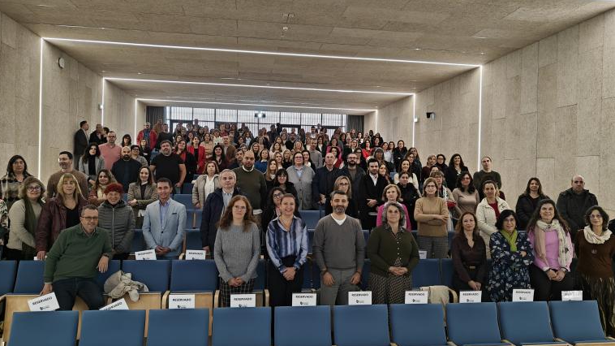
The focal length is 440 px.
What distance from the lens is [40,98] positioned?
27.3 feet

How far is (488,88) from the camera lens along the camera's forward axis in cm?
948

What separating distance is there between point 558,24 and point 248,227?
6.06 metres

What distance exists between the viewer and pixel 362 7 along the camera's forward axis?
6214mm

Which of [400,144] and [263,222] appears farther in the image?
[400,144]

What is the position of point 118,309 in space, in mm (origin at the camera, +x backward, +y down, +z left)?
(-3163, 982, 1369)

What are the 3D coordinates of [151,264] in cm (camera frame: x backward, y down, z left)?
(-408, 85, 145)

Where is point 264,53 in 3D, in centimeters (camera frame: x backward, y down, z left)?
(-892, -243, 87)

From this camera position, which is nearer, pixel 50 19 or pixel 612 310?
pixel 612 310

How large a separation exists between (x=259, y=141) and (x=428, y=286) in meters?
7.25

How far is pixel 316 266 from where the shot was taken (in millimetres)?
4475

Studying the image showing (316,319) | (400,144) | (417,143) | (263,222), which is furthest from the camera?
(417,143)

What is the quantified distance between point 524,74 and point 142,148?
7.80 meters

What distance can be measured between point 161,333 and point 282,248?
1166mm

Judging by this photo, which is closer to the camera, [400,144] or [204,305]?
[204,305]

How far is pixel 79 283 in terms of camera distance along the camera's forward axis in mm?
3675

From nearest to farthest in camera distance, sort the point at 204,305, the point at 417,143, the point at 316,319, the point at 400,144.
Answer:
the point at 316,319 < the point at 204,305 < the point at 400,144 < the point at 417,143

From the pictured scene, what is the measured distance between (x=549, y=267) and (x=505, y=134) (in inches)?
202

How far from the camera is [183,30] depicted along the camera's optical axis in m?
7.49

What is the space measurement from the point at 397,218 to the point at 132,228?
2.57 meters

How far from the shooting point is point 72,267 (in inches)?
144

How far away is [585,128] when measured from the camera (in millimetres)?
6638

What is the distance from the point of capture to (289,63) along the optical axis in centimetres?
982
